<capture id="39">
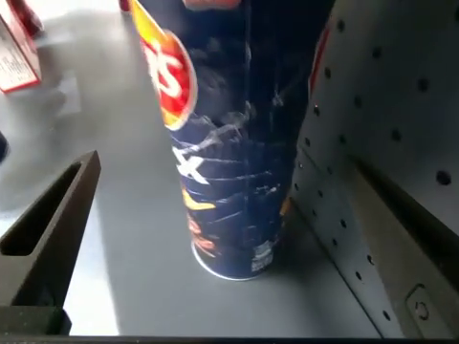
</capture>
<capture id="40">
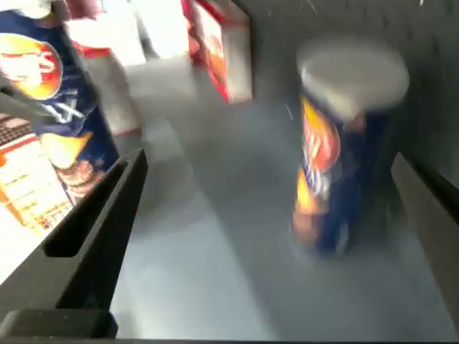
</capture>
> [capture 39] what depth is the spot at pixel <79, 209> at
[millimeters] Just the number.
99
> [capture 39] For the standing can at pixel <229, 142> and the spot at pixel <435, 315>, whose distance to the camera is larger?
standing can at pixel <229, 142>
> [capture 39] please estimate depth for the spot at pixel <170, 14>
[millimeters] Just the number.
78
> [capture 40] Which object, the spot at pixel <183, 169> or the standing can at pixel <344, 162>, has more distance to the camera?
spot at pixel <183, 169>
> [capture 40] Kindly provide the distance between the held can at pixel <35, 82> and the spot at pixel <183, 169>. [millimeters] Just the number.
218
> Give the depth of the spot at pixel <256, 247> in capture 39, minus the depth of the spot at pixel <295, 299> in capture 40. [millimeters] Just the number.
-137
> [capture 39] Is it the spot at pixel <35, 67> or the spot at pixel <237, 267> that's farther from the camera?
spot at pixel <35, 67>
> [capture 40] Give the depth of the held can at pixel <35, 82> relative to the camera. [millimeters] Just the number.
247
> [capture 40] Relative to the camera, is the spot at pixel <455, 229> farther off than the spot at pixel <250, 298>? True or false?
False.
